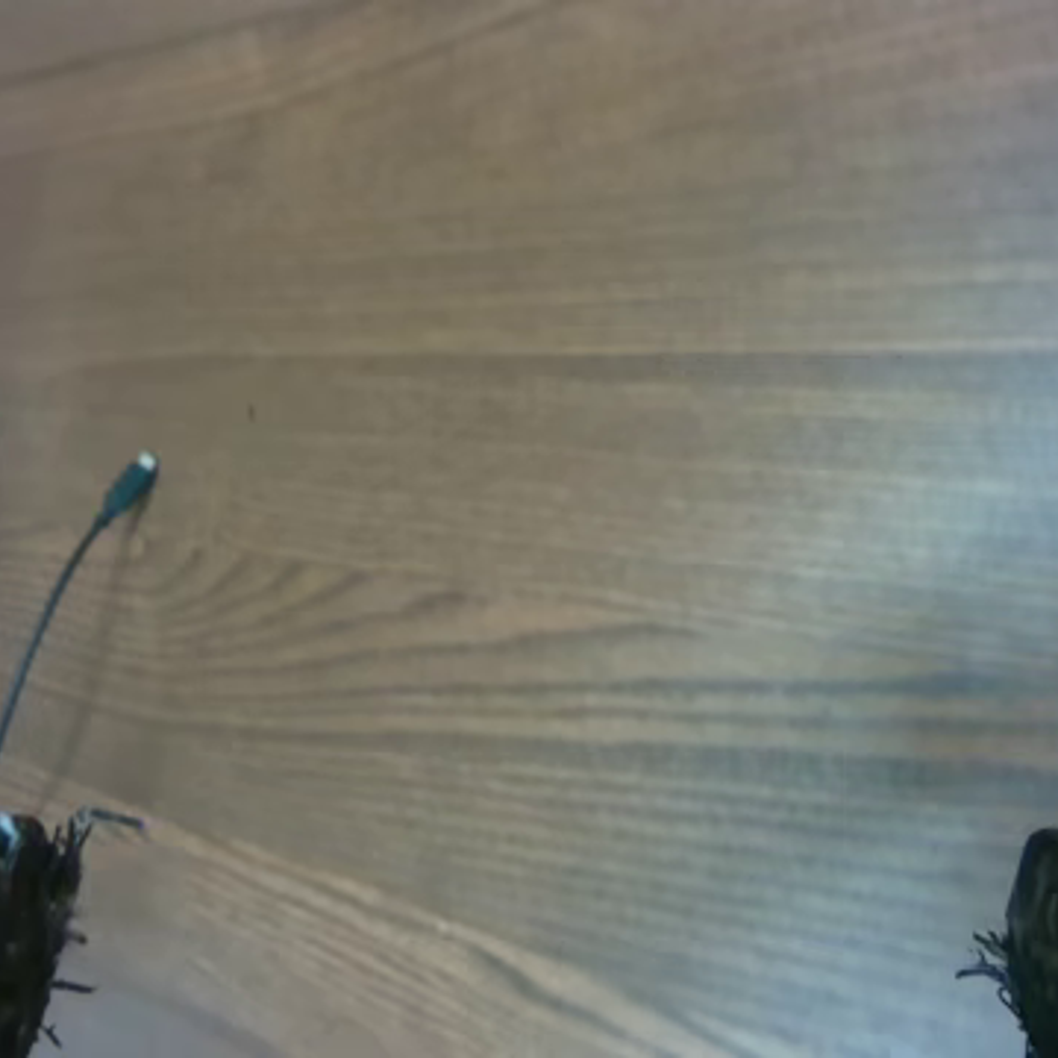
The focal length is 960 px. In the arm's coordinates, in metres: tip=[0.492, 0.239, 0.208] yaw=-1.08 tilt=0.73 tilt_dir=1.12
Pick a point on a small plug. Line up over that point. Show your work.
Small plug: pixel (133, 483)
Spot straight below the gripper: (892, 735)
Gap right in the image ~ -0.343 m
Gap up in the image ~ 0.103 m
Image right, in the arm's axes = (cos(yaw), sin(yaw)) = (cos(-1.08), sin(-1.08)) = (0.471, -0.882)
Image up, in the arm's axes = (-sin(yaw), cos(yaw)) = (0.882, 0.471)
Move = gap right * image right + gap up * image up = -0.343 * (0.471, -0.882) + 0.103 * (0.882, 0.471) = (-0.071, 0.351) m
New position = tip + move = (0.492, 0.239) + (-0.071, 0.351) = (0.421, 0.590) m
Length of the move = sqrt((-0.071)**2 + 0.351**2) = 0.358 m
Lined up to begin with (within 0.02 m)? 0.358 >= 0.02, so no
